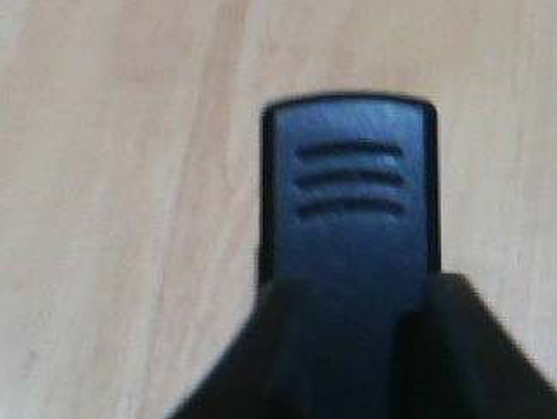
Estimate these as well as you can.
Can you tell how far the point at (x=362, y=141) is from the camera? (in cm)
14.1
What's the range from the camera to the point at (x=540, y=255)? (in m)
0.222
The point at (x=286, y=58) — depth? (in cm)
25.5
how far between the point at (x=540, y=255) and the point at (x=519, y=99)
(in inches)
1.9
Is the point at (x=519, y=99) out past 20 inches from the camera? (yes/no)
no
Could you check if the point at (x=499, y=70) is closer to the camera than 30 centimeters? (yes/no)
yes
